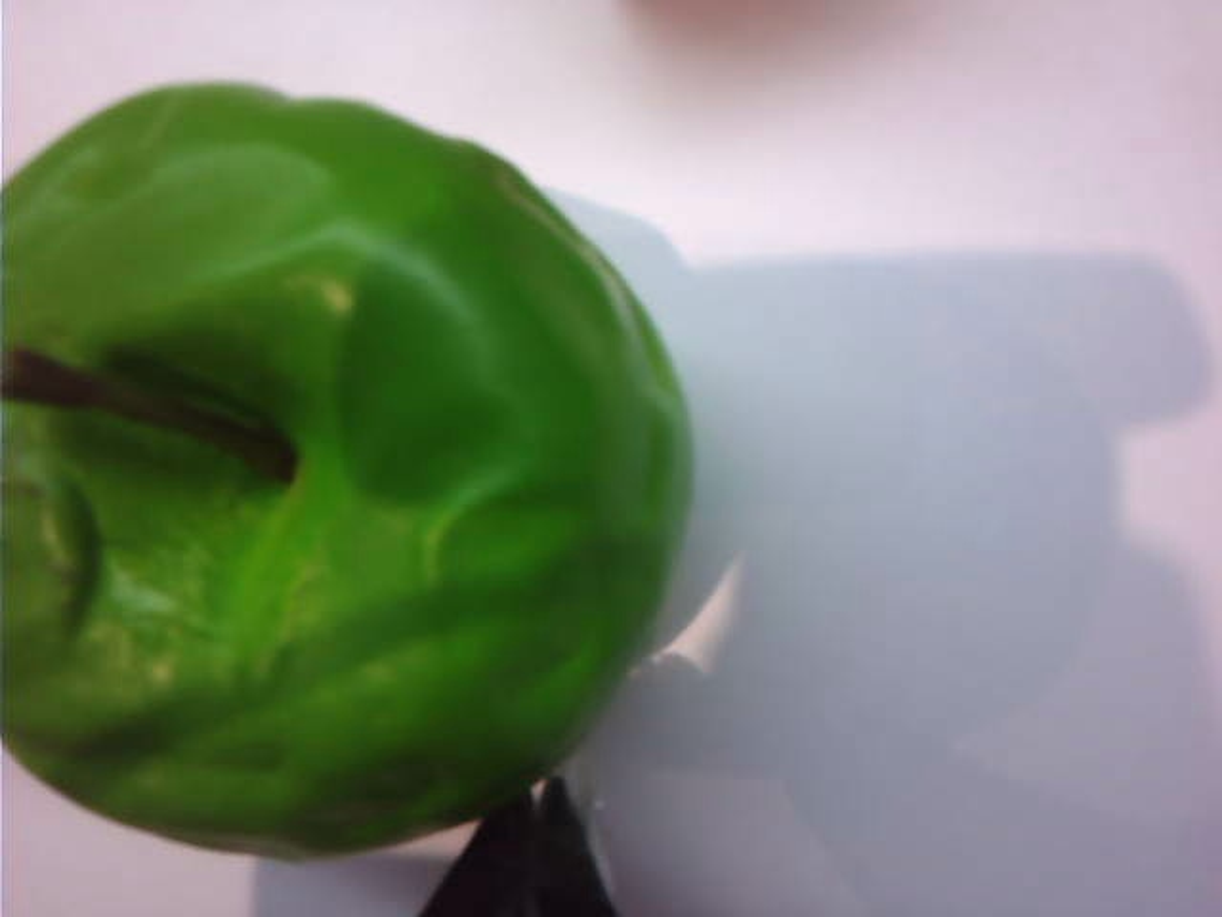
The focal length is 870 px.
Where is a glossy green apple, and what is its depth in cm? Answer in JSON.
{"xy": [325, 478], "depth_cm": 6.6}
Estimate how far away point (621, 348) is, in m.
0.086
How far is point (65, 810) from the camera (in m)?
0.147
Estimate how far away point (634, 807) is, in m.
0.133
